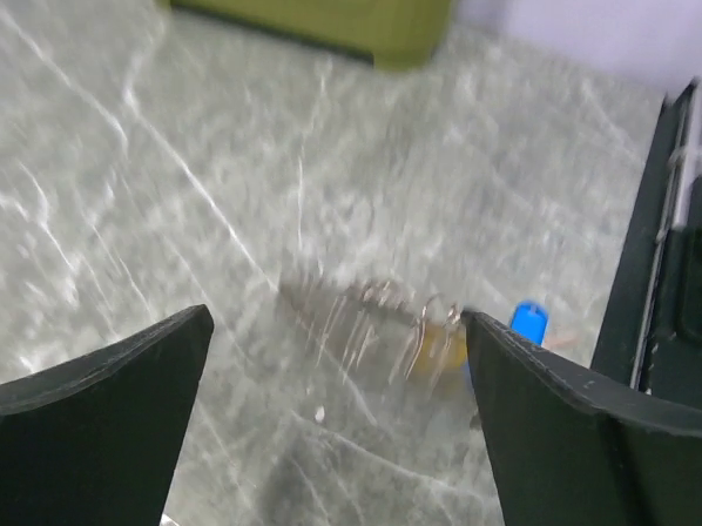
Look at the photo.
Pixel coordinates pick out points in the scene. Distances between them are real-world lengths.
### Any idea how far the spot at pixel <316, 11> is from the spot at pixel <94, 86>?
21.8 centimeters

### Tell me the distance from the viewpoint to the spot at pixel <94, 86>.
41.8 centimeters

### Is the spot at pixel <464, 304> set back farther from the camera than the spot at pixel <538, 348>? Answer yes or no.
Yes

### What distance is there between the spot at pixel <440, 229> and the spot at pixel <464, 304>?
6.8 centimeters

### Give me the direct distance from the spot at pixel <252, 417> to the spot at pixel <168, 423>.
14.8 centimeters

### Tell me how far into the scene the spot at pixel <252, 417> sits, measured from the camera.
25.9 centimeters

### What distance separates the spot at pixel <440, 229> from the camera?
35.8 centimeters

